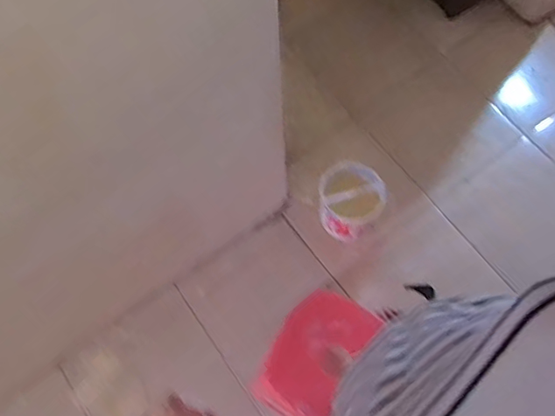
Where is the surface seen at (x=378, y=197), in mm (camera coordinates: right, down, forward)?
(290, -29, 1459)

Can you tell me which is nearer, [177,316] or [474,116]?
[177,316]

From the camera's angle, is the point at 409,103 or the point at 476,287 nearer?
the point at 476,287

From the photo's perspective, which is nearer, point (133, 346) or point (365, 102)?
point (133, 346)

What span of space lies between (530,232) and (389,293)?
1.592 ft

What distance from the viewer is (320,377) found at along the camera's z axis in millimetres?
1035

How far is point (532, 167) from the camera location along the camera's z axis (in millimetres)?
1654

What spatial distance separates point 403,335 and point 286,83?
4.157ft

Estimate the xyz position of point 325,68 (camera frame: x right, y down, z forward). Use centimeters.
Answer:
(16.1, -47.1, 171.2)

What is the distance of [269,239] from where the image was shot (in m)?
1.578

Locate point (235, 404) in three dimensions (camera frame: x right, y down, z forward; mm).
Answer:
(-121, 570, 1473)

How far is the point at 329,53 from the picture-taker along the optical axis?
1.728 meters

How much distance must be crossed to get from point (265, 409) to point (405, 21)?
143.5 centimetres

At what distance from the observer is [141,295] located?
4.998 ft

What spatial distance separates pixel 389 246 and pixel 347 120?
0.439m

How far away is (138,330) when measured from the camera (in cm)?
153.6

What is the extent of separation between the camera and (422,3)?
6.238 feet

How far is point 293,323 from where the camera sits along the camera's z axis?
106.9 cm

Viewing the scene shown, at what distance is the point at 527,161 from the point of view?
1659 millimetres

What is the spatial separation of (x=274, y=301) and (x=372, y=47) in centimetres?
94.9

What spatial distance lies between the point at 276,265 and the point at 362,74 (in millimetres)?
721
